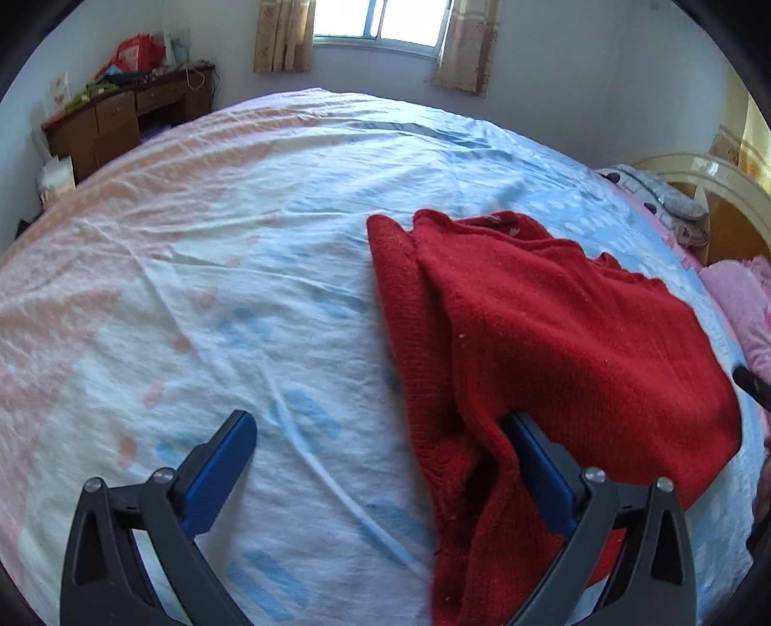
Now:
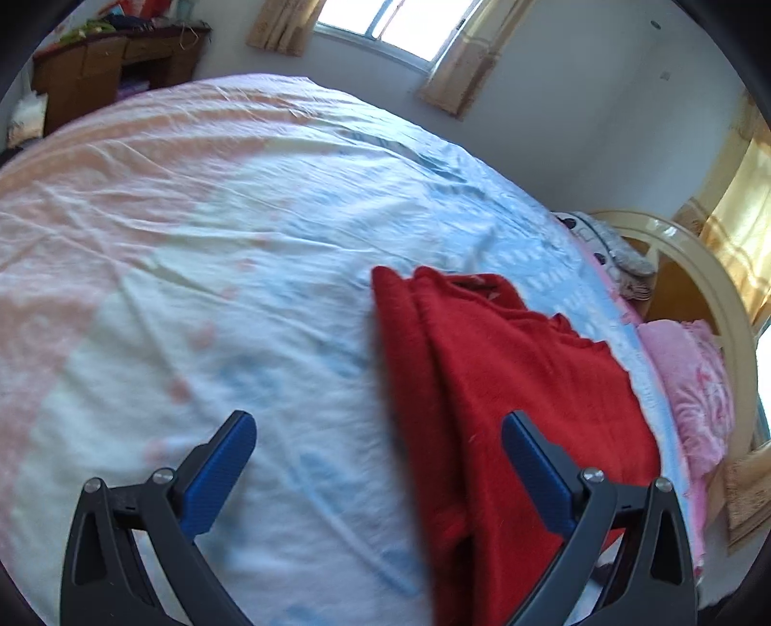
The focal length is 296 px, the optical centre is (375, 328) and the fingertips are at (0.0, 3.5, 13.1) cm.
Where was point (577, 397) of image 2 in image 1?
[628, 330]
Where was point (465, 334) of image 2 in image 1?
[471, 263]
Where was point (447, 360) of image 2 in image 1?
[449, 291]
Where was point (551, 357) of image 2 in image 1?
[588, 283]
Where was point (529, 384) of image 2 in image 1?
[558, 309]
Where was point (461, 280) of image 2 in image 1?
[475, 221]
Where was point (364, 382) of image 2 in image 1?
[361, 322]
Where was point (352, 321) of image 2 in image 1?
[354, 271]
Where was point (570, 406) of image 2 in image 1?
[620, 338]
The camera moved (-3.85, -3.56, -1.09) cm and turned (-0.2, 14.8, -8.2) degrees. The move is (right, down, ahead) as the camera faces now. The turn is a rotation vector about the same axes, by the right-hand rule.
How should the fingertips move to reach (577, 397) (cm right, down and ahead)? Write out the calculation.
In image 1: (628, 330)
Lens distortion: too large to triangulate
Estimated depth ≈ 21.4 cm
Right of the camera ≈ 18.0 cm
Down from the camera ≈ 6.2 cm
From the fingertips = (right, down, depth) - fingertips = (18.0, 6.2, 21.4) - (0.0, 3.5, 13.1) = (18.0, 2.7, 8.3) cm
Between the fingers? no
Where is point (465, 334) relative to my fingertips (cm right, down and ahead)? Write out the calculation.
In image 1: (471, 263)
Lens distortion: small
With the camera's turn undone = (471, 263) rotated by (0.2, -14.8, 8.2) degrees = (399, 274)
Parallax in x = 399 - 465 = -66 px
Pixels from centre = 399 - 375 = 24 px
Depth = (focal length * move right - pixels from centre * move ahead) / parallax = (296 * (-3.85) - 24 * (-1.09)) / (-66) = (-1139.6 - (-26.16)) / (-66) = -1113.44 / (-66) = 16.9 cm
Right of the camera ≈ 5.3 cm
Down from the camera ≈ 0.4 cm
From the fingertips = (right, down, depth) - fingertips = (5.3, 0.4, 16.9) - (0.0, 3.5, 13.1) = (5.3, -3.1, 3.8) cm
Between the fingers? no
